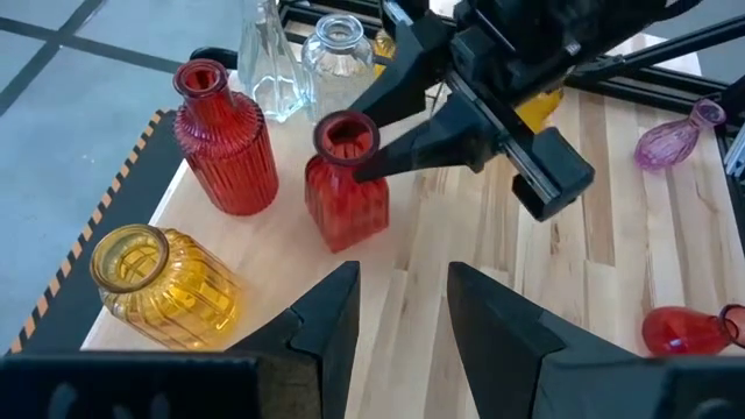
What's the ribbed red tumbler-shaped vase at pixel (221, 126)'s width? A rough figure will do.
Around 2 in across.
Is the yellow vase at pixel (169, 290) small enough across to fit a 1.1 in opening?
no
